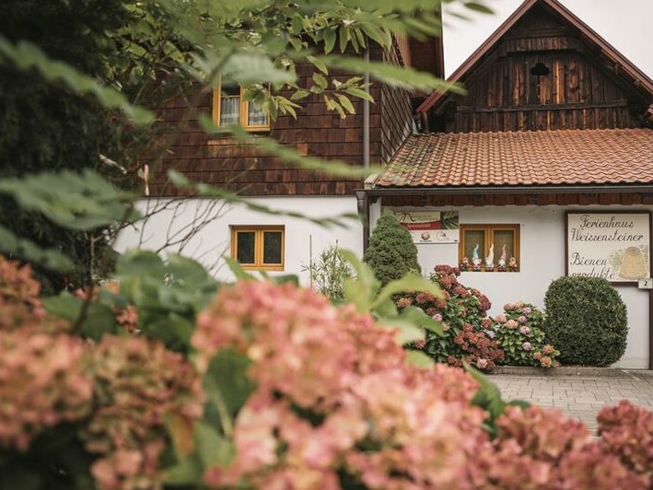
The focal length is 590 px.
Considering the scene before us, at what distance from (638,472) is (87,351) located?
3.45 ft

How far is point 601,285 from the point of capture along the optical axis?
929 cm

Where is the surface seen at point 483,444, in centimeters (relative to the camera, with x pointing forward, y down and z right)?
(106, 36, 28)

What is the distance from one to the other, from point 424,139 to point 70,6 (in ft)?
40.9

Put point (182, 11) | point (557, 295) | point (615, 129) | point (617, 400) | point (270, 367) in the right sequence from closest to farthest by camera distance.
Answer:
point (270, 367) < point (182, 11) < point (617, 400) < point (557, 295) < point (615, 129)

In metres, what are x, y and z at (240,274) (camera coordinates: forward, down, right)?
(1.36, 0.07, -0.20)

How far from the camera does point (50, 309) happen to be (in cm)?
101

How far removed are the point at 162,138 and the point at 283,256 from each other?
8.07 meters

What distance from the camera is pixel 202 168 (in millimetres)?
11130

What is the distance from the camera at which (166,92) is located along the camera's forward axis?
2273 mm

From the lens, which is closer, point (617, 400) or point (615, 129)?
point (617, 400)

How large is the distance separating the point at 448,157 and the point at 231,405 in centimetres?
1126

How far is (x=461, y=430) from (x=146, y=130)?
154cm

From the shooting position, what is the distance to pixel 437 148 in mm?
12380

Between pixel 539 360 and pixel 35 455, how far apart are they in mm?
9434

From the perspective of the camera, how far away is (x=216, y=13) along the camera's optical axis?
2.21m

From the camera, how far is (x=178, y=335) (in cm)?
98

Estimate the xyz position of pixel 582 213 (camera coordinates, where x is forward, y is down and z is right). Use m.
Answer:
(9.97, -0.54, 4.37)

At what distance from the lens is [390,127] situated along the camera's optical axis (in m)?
11.9

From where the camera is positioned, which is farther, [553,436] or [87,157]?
[87,157]

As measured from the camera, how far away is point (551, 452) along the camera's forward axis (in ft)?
3.53

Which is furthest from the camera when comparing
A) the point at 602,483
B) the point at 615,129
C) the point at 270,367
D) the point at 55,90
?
the point at 615,129

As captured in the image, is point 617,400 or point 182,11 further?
point 617,400
